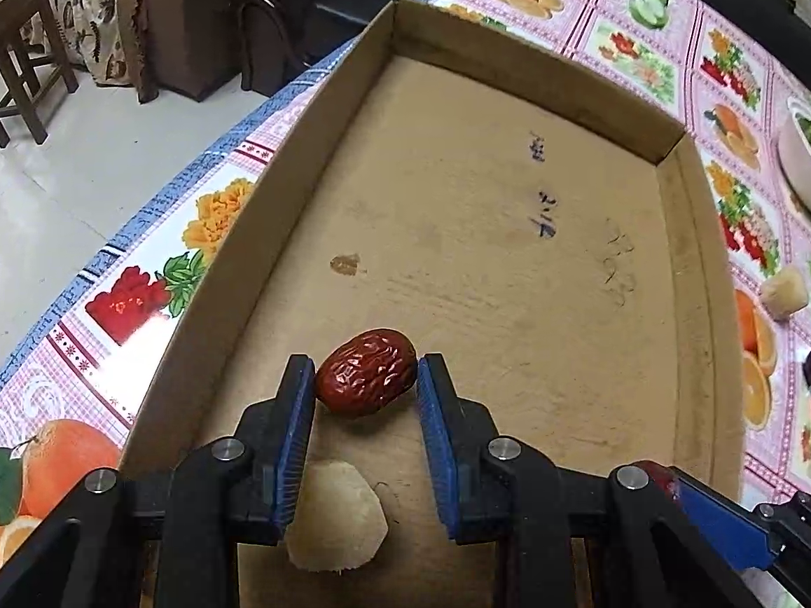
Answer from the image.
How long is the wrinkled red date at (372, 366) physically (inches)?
roughly 1.2 inches
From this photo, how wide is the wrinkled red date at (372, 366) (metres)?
roughly 0.021 metres
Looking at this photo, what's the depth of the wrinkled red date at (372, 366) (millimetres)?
roughly 117 millimetres
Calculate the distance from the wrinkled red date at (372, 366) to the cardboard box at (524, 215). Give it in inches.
roughly 4.5 inches
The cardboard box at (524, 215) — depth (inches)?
roughly 7.5 inches
